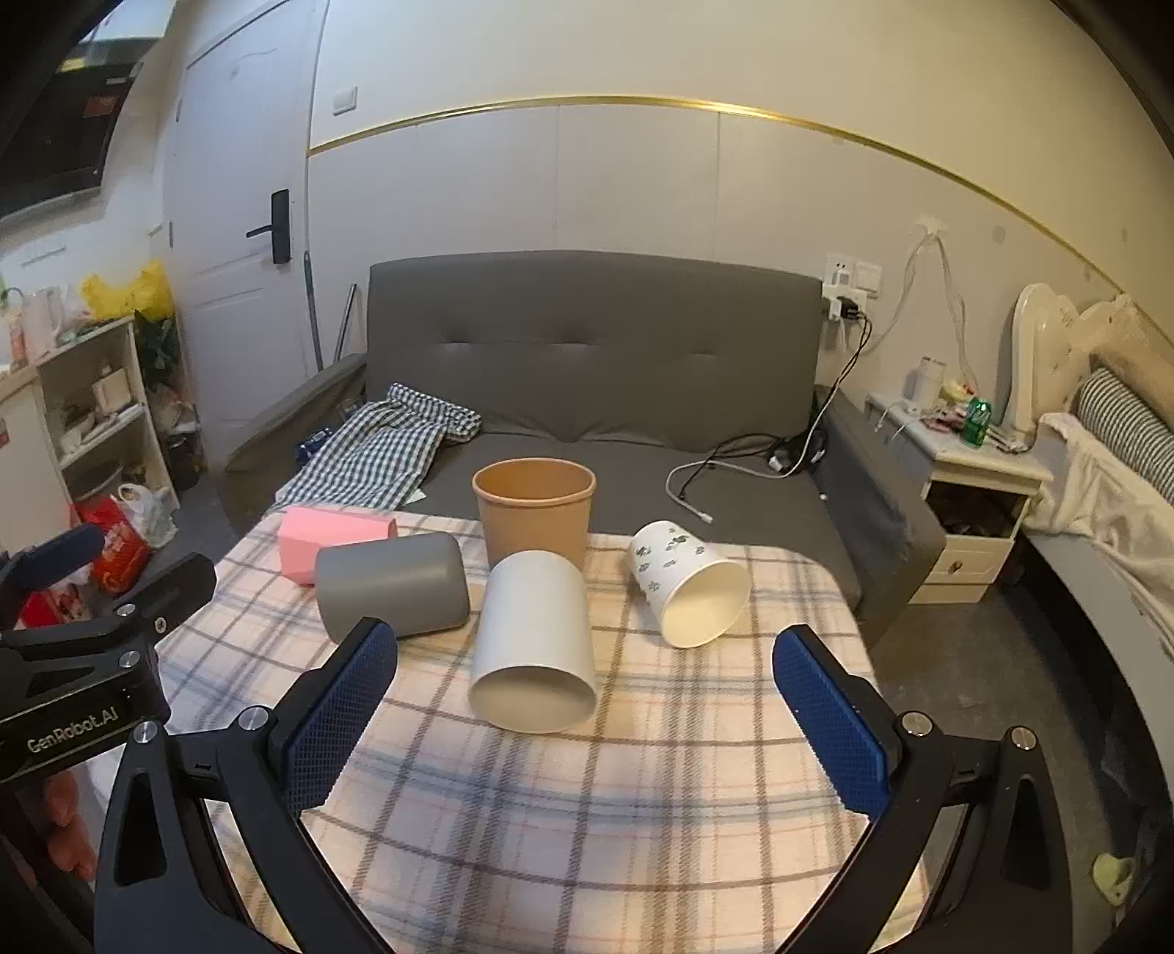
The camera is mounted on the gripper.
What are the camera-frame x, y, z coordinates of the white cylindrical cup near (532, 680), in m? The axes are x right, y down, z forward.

-0.033, 0.115, 0.261

